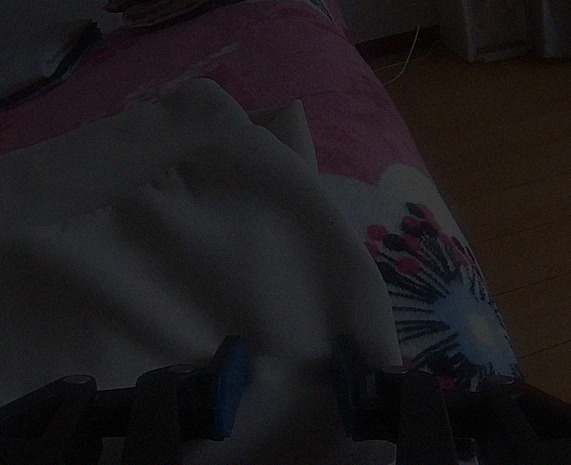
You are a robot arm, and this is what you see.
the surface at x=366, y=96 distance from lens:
32.5 centimetres
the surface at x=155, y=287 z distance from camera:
17.9 centimetres
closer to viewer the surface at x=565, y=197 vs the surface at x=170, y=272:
the surface at x=170, y=272
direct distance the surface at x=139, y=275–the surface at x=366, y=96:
21.2 centimetres
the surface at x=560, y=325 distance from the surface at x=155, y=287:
68.2 centimetres
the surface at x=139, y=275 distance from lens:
18.3 centimetres
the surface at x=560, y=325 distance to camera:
65.2 centimetres
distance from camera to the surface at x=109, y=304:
17.2 centimetres
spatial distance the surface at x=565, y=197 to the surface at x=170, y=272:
91.1 centimetres
